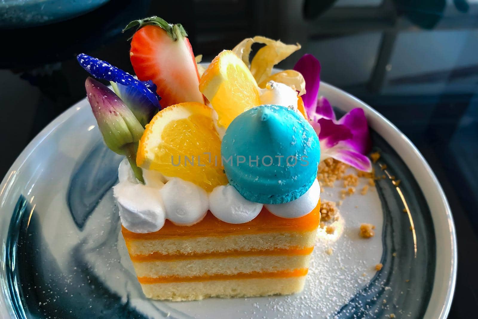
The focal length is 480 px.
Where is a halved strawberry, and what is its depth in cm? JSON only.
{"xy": [165, 60], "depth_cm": 19.4}
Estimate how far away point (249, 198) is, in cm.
17.7
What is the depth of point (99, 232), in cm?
23.1
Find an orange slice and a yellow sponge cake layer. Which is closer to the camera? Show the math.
Orange slice: at (184, 145), depth ≈ 17.8 cm
Yellow sponge cake layer: at (224, 258), depth ≈ 20.1 cm
Depths: 17.8 < 20.1
Closer to the camera: orange slice
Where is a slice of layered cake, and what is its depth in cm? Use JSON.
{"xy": [210, 166], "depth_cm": 18.1}
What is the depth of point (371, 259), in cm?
22.3
